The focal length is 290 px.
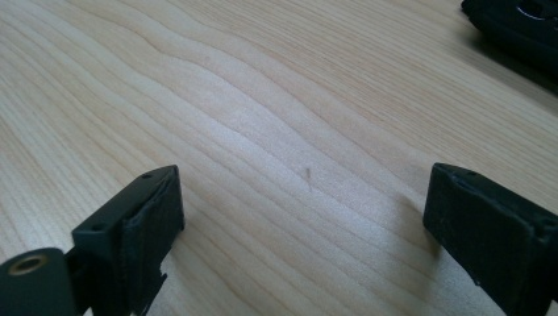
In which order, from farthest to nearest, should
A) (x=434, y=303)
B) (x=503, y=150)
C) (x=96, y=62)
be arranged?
(x=96, y=62)
(x=503, y=150)
(x=434, y=303)

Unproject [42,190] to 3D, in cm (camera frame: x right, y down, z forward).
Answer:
(-8.8, 1.2, 10.5)

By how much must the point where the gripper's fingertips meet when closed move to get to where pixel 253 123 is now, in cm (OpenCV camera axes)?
(-1.9, -2.1, 0.8)

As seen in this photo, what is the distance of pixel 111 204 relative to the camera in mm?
63

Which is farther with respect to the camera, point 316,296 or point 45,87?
point 45,87

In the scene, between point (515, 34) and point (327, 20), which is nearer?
point (515, 34)

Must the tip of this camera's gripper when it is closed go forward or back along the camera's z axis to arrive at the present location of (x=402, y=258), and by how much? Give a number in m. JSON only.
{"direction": "back", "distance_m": 0.018}

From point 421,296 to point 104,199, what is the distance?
0.371 feet

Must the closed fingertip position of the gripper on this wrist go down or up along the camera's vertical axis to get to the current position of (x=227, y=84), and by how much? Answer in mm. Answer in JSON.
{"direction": "up", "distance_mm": 40}

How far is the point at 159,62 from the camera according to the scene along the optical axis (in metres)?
0.136

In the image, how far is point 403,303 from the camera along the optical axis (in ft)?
0.289

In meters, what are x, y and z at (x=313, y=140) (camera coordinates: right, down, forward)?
(0.014, -0.007, 0.116)

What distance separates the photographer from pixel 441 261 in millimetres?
94

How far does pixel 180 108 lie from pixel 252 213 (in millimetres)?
57

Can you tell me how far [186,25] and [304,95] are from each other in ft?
0.249

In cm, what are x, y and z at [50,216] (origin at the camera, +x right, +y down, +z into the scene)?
(-8.1, 2.1, 10.1)

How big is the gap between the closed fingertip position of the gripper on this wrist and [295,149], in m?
0.010

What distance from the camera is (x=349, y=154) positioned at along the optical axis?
11.3 cm

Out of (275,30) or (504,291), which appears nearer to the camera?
(504,291)

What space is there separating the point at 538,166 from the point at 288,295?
0.108 m

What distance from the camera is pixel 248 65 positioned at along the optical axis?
136mm

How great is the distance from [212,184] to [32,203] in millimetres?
65

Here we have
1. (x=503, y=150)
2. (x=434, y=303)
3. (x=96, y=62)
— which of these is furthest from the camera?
(x=96, y=62)

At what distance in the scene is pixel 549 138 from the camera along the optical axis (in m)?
0.116

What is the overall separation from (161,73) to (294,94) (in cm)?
6.3

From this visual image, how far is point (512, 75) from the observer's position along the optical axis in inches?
5.23

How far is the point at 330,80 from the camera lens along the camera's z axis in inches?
5.16
